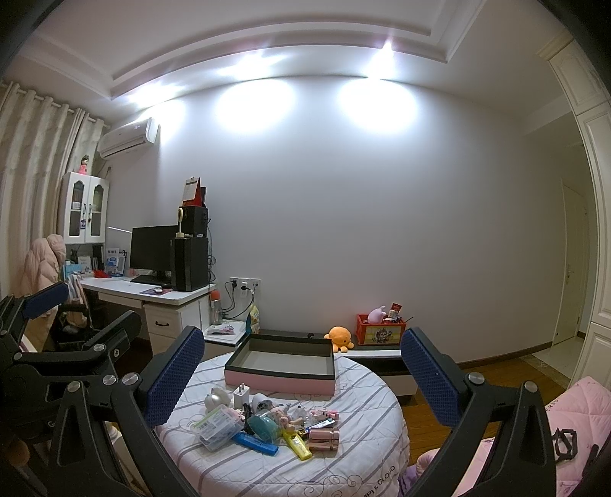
Query: Work out how far the glossy rose-gold metal case at (324, 438) is from the camera's viewpoint. Report lengths in metres.
Result: 0.33
Query: Work out how far the spot at pixel (333, 70) is from the camera's viewpoint. Report lengths in metres.
Result: 1.50
Query: Work out how far the spot at pixel (167, 311) is from the camera's viewpoint. Report lengths in metres.
Result: 1.24
Query: Work out how far the spot at pixel (248, 187) is from the camera's viewpoint. Report lengths in metres.
Result: 1.70
Query: Work out how far the spot at pixel (288, 257) is from the camera's viewpoint. Report lengths in metres.
Result: 1.71
Query: Work out how far the spot at pixel (164, 412) is from the camera's viewpoint. Report lengths in metres.
Result: 0.07
Query: What's the depth to the spot at pixel (457, 131) in metres?
Result: 1.50
Query: Please tell me the depth of the spot at pixel (372, 234) as seen from the camera. Report lengths in metres.
Result: 1.65
